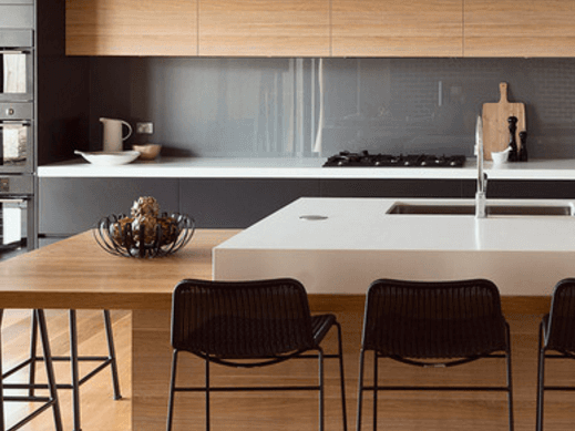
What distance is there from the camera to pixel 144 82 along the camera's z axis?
6.57m

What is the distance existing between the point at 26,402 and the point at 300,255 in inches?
65.1

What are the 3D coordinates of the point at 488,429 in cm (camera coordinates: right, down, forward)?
(72, 76, 333)

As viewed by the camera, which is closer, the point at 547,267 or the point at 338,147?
the point at 547,267

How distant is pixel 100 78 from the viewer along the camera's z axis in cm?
659

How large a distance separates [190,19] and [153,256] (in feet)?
9.47

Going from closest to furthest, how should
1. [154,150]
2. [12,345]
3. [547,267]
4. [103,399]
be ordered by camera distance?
[547,267] → [103,399] → [12,345] → [154,150]

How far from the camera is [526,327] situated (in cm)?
322

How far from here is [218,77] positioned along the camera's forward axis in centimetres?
651

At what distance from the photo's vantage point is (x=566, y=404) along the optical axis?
3.27 m

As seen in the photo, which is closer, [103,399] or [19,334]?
[103,399]

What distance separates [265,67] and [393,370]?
3.53 metres

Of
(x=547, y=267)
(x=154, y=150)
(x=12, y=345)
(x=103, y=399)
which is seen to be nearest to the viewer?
(x=547, y=267)

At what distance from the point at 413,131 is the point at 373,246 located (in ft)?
11.2

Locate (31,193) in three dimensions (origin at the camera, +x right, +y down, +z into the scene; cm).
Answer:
(-157, -15, 606)

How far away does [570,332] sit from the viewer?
8.67ft

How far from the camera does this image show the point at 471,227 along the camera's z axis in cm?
335

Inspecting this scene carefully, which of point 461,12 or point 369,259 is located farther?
point 461,12

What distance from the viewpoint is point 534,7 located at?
18.8 ft

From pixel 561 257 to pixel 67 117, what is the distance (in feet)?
13.7

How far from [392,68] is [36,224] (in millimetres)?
2518

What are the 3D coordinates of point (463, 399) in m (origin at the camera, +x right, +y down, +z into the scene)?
(0.63, 0.65, 3.32)

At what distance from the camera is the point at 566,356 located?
106 inches
